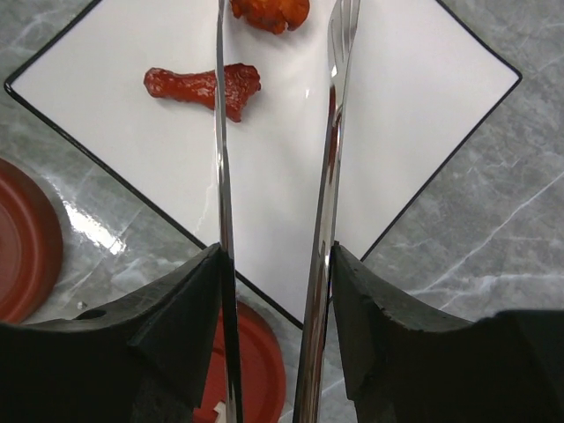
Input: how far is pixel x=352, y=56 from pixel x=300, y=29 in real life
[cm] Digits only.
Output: 4
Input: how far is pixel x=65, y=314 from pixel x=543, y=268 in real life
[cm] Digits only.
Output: 34
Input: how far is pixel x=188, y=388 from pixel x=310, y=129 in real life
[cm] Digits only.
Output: 16
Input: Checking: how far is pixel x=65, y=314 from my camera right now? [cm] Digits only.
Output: 21
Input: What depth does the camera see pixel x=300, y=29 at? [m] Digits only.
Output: 0.21
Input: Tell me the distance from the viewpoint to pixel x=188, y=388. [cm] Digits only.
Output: 10
